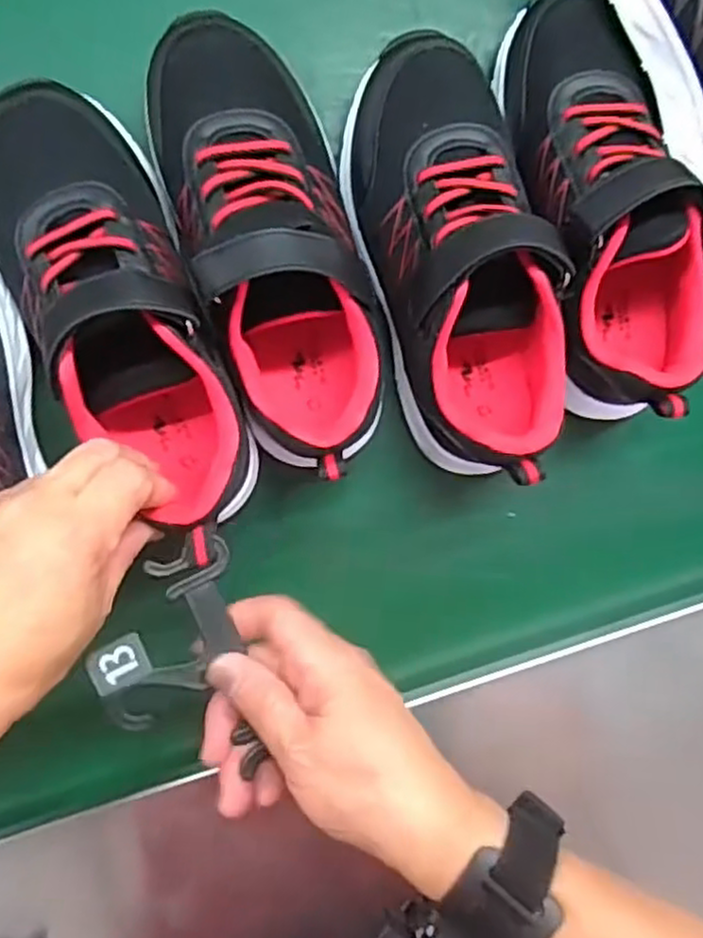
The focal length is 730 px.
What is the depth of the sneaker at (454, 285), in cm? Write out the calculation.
Opposite edges: (404, 33), (529, 483)
Physical size across the line of sight ≈ 22.2 cm
Size in the image = √((529 - 404)² + (483 - 33)²) = 467 px
Distance = focal length × physical size / size in the image = 730 × 22.2 / 467 = 34.7 cm
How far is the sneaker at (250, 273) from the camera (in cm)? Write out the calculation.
Opposite edges: (194, 11), (341, 476)
Physical size across the line of sight ≈ 22.9 cm
Size in the image = √((341 - 194)² + (476 - 11)²) = 488 px
Distance = focal length × physical size / size in the image = 730 × 22.9 / 488 = 34.3 cm
